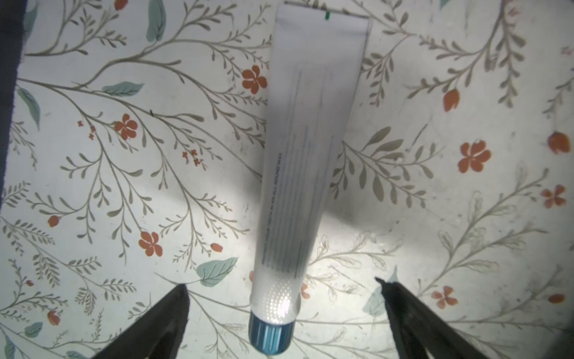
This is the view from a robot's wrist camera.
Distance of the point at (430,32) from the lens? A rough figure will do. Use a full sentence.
From the lens, the point at (430,32) is about 10 centimeters away.
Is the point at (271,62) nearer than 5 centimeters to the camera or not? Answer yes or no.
no
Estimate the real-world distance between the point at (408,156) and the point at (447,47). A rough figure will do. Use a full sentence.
The point at (408,156) and the point at (447,47) sit about 5 centimeters from each other.
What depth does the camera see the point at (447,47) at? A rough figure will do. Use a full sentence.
Along the camera's viewing axis, the point at (447,47) is 10 centimeters out.
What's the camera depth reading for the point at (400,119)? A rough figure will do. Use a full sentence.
As far as I can tell, the point at (400,119) is 11 centimeters from the camera.
